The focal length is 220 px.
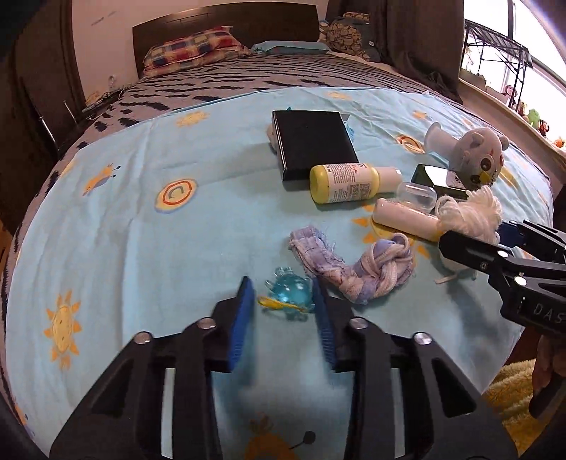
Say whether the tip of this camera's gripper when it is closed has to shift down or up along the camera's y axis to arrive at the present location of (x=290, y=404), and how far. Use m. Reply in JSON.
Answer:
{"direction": "down", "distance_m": 0.051}

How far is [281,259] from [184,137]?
239 mm

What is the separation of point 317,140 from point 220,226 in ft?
0.366

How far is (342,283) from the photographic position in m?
0.113

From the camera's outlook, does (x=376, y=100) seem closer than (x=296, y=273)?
No

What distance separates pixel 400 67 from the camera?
90.8 centimetres

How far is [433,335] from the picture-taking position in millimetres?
97

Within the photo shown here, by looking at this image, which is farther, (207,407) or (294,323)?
(294,323)

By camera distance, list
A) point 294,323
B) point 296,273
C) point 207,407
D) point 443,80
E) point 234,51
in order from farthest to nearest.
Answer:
1. point 234,51
2. point 443,80
3. point 296,273
4. point 294,323
5. point 207,407

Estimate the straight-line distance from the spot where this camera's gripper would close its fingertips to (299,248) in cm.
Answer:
2.5

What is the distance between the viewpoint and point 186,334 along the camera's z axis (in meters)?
0.066

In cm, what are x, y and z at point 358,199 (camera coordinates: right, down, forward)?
(6.1, -2.3, 16.8)

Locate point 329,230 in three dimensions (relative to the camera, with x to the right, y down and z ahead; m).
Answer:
(0.033, 0.002, 0.152)

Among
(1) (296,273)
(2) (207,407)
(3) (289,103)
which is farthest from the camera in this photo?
(3) (289,103)

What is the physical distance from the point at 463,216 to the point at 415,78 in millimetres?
1319

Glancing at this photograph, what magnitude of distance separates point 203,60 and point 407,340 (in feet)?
4.738

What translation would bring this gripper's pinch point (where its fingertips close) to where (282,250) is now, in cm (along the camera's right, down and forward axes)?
(0.0, -2.0, 1.0)

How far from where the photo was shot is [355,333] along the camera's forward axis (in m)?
0.071

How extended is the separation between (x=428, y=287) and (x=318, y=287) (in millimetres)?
80

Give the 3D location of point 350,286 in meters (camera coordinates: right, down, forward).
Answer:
(0.036, 0.031, 0.109)

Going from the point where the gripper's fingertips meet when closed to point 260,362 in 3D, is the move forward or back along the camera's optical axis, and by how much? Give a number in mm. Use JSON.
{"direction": "back", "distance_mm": 35}

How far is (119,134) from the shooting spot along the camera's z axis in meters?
0.314

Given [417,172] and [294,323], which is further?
[417,172]

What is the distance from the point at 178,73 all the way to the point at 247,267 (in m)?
1.274

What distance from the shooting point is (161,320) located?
0.107m

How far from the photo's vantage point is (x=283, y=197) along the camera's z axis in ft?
0.570

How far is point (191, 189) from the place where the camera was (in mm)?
185
